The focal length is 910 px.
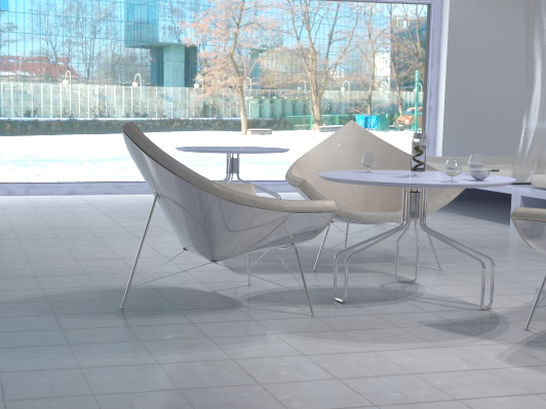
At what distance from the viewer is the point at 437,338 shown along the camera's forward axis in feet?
11.0

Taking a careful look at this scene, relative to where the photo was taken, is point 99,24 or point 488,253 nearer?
point 488,253

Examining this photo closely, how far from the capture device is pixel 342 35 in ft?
35.8

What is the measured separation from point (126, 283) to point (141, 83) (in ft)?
20.5

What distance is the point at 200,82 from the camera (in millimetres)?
10383

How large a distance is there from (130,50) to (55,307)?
6.81 m

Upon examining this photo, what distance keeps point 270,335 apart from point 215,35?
24.6ft

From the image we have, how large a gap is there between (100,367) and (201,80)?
7.82m

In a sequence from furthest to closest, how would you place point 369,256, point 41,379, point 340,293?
1. point 369,256
2. point 340,293
3. point 41,379

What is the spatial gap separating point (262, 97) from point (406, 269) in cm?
611

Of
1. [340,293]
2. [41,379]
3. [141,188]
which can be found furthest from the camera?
[141,188]

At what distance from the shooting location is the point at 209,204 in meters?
3.42

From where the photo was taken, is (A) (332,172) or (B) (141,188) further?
(B) (141,188)

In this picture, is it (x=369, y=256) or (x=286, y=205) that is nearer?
(x=286, y=205)

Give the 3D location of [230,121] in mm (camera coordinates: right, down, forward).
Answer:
(-497, -958, 10554)

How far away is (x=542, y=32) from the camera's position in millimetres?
6438

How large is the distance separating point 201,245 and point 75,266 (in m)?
1.27

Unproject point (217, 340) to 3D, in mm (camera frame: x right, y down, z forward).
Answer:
(-198, 482, 3198)

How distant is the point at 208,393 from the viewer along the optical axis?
2.60 meters

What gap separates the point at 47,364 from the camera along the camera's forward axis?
2824 millimetres

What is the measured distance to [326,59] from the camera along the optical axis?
10.9 metres

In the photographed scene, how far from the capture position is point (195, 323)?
3.45 metres

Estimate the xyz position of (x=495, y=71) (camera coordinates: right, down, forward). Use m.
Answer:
(2.24, -1.35, 9.59)
